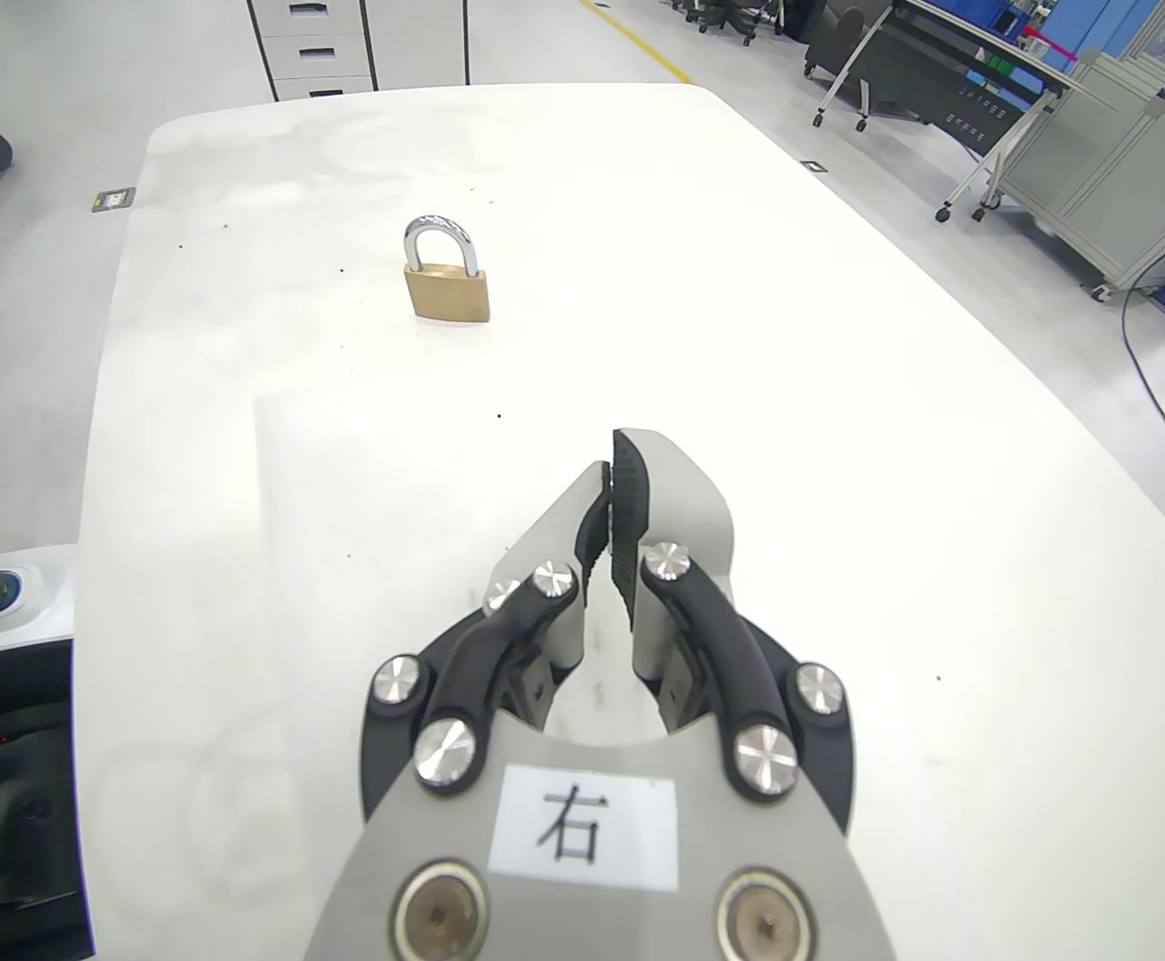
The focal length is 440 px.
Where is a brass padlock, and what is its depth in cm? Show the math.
Position in the image: (442, 291)
Edge pixels: (446, 218), (446, 319)
Size in pixels = 319 - 218 = 101 px
Real size: about 5.8 cm
Depth = focal length * real size / size in pixels = 440 * 5.8 / 101 = 25.3 cm
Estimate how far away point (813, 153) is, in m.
2.30
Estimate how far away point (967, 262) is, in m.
1.88
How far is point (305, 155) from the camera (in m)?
0.36
